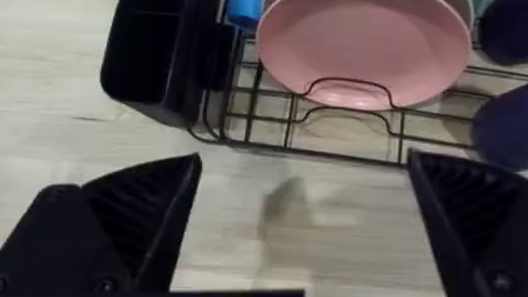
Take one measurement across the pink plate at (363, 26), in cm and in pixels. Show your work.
True span ≈ 17.1 cm
Edge pixels: (257, 41), (469, 41)
Span in the image = 469 - 257 = 212 px
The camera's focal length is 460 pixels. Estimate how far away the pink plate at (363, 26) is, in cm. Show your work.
Depth = focal length × true span / span in the image = 460 × 17.1 / 212 = 37.1 cm
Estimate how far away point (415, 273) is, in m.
0.427
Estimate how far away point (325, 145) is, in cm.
45.6
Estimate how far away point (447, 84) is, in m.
0.402
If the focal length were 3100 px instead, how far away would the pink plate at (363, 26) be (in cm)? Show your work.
Depth = focal length × true span / span in the image = 3100 × 17.1 / 212 = 250.0 cm
